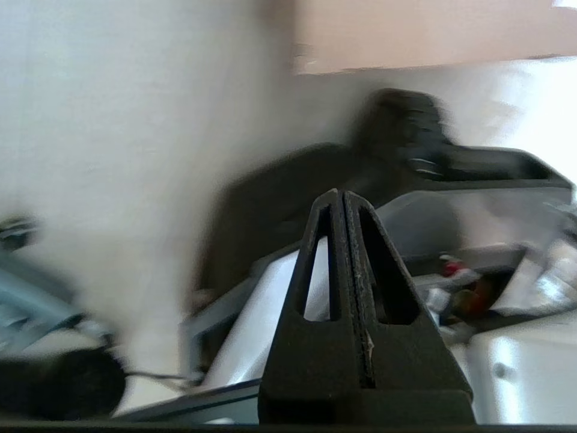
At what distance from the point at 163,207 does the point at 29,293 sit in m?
0.25

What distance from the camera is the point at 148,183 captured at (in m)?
0.61

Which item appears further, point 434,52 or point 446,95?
point 446,95

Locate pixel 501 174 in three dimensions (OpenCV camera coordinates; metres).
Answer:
(0.241, -0.048, 0.430)

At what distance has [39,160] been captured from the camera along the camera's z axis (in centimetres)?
55.7

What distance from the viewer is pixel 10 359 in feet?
2.38

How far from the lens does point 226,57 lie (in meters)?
0.53

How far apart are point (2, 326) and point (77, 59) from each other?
1.480 feet

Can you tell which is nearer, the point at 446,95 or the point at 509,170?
the point at 509,170

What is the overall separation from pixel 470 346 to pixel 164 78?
1.567 feet

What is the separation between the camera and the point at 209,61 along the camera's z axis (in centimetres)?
52.4

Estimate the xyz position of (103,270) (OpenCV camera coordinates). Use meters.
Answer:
(-0.322, 0.094, 0.692)

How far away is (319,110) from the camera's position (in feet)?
1.97

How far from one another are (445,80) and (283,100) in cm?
26.5

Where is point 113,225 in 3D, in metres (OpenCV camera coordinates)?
(-0.282, 0.014, 0.642)

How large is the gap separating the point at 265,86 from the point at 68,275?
0.46m

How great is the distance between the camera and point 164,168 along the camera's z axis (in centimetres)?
60.4

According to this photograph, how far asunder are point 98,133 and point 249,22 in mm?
255

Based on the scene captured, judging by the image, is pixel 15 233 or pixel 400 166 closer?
pixel 400 166

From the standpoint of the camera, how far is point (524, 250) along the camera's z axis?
508 mm

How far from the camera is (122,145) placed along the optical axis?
56.7 centimetres
